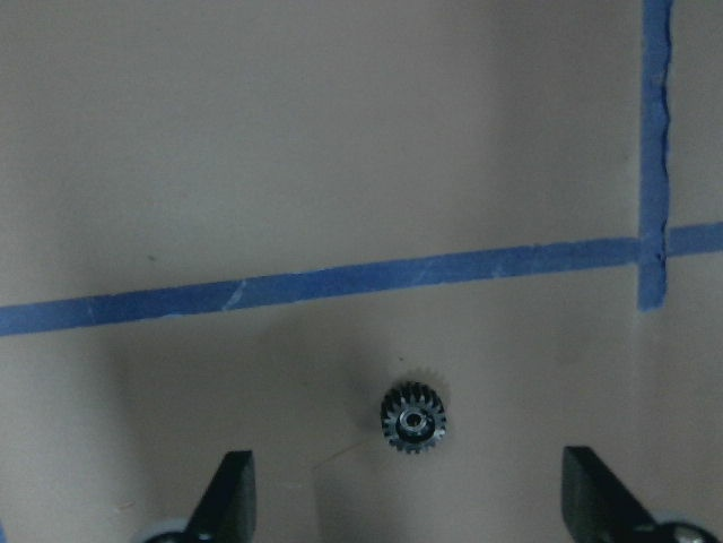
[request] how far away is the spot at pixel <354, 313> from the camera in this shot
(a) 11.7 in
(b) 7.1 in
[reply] b
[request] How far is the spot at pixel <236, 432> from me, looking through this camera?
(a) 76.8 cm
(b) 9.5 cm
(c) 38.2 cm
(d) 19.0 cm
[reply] d
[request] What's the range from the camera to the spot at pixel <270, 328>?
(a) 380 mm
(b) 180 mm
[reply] b
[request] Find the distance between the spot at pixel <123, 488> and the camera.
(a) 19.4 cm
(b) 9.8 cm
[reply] a
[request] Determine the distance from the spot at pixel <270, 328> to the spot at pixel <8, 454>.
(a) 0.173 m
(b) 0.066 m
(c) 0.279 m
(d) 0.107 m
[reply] d
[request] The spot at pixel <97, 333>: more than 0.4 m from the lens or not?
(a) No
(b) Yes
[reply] a
